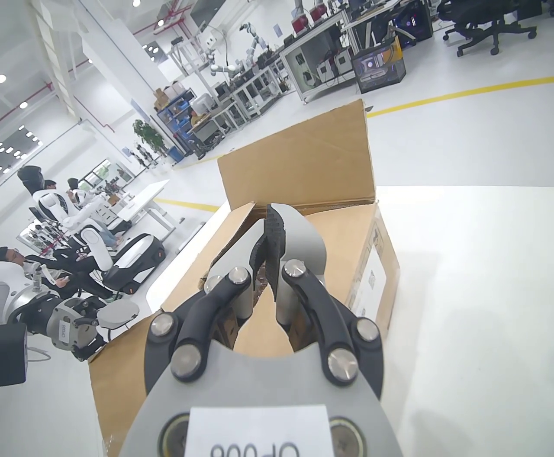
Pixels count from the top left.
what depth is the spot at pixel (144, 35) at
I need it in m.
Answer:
4.605
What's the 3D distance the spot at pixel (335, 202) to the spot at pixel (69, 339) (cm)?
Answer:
43.2
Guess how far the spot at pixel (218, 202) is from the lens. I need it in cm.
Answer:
252.2
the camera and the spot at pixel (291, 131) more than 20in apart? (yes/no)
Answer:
No.
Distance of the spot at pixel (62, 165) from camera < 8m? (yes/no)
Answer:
Yes.
